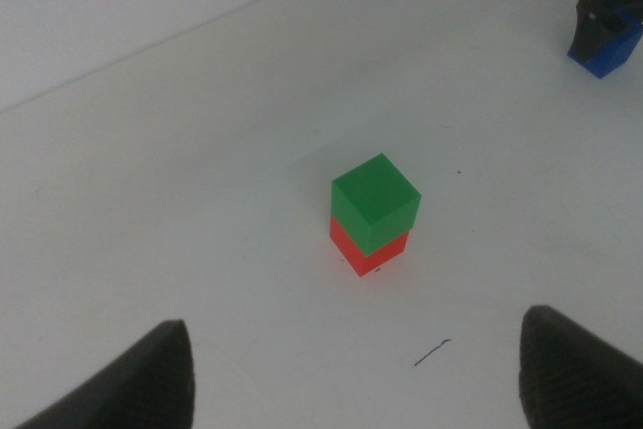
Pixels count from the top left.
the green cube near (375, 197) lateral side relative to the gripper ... Right
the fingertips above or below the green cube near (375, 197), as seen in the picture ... Below
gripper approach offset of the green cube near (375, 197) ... 0.281 m
